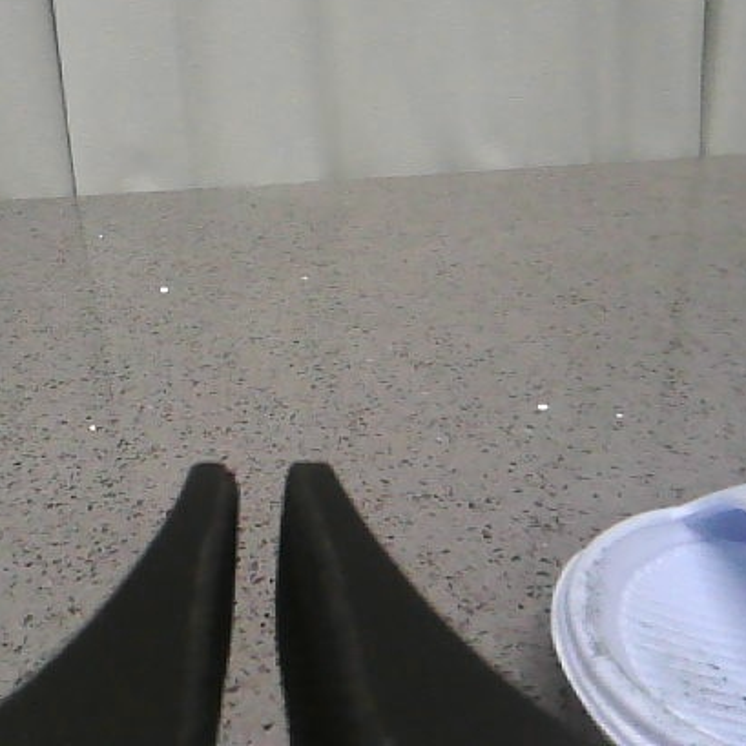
Should the hand be moved left or right to match up with the slipper @ column 701, row 613? Answer in a sentence.
Answer: Measured against the claw, the slipper @ column 701, row 613 lies right.
Up or down from the gripper's aim in the wrist cam: how far to the slipper @ column 701, row 613 in centimeters? Answer in a sentence.
Answer: To bring the jaws onto the slipper @ column 701, row 613 vertically in the wrist view, the gripper should travel 7.2 cm down.
How far must I push the gripper forward so the fingertips line up with the slipper @ column 701, row 613 in centimeters? Answer in a sentence.
Answer: In the gripper's forward direction, the gap from the tips to the slipper @ column 701, row 613 measures 6.5 cm.
